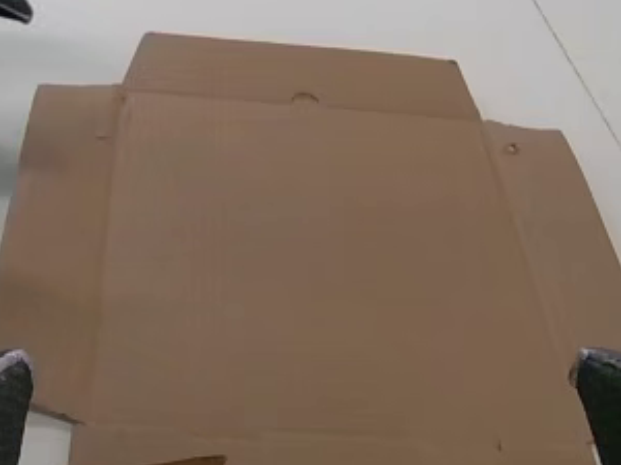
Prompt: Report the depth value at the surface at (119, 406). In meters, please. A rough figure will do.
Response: 0.27

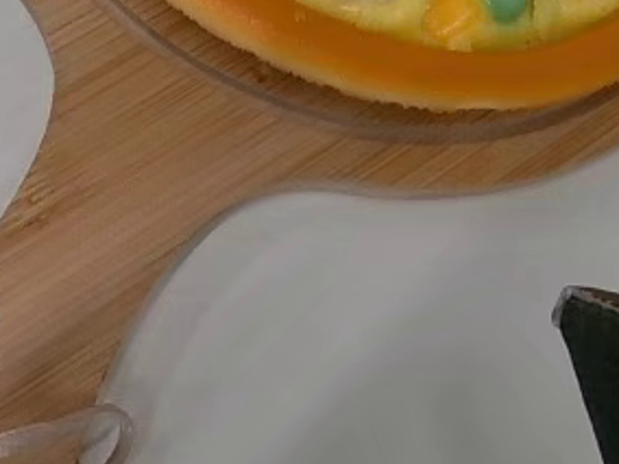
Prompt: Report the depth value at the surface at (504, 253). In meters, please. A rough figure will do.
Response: 0.18

